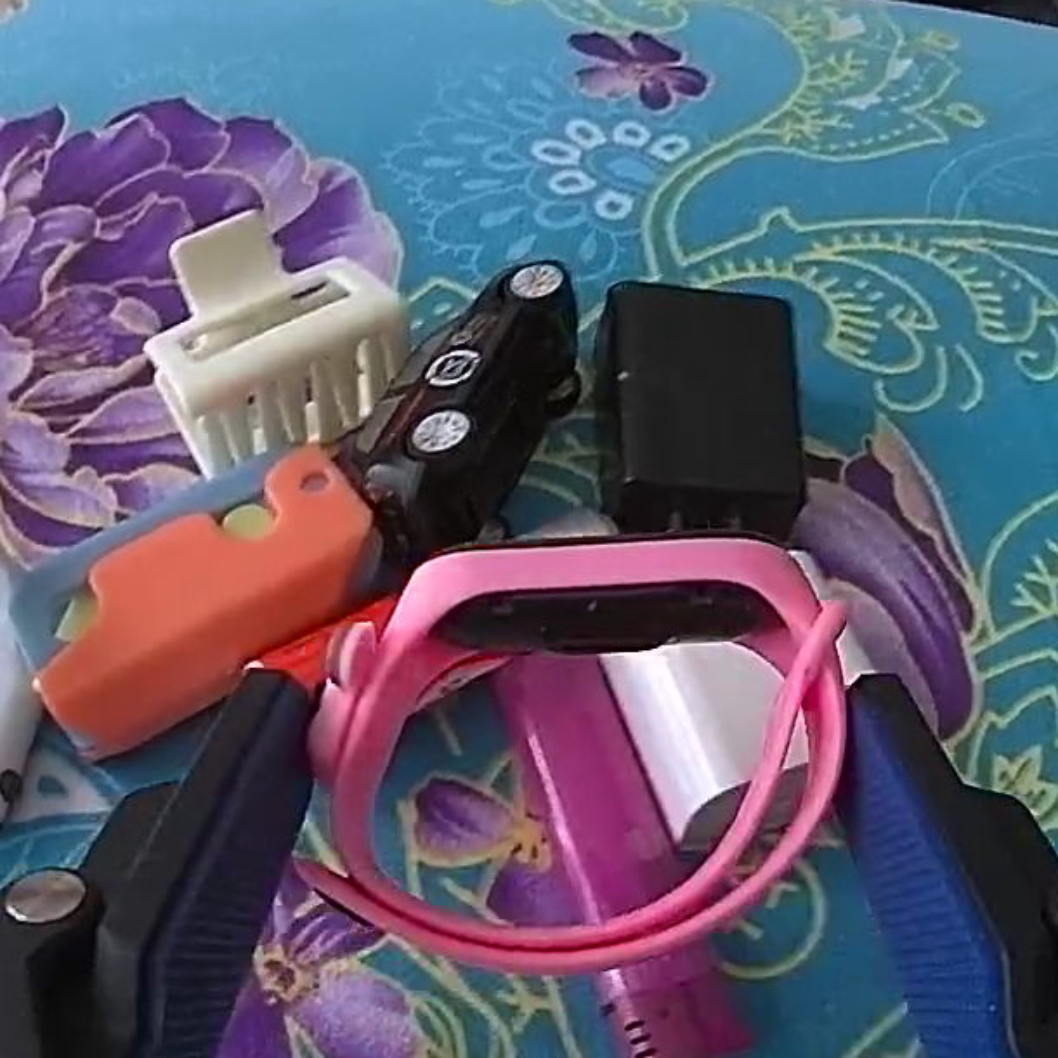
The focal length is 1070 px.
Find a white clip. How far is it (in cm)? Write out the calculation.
Pixel: (276, 363)
Opposite edges: (153, 365), (398, 295)
Size in the image = √((398 − 153)² + (365 − 295)²) = 255 px
True size ≈ 5.2 cm
Depth = focal length × true size ÷ size in the image = 1070 × 5.2 ÷ 255 = 21.8 cm
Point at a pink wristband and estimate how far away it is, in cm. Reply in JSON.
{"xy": [585, 590], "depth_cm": 11.9}
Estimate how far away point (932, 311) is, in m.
0.269
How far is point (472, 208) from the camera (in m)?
0.279
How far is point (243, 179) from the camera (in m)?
0.283
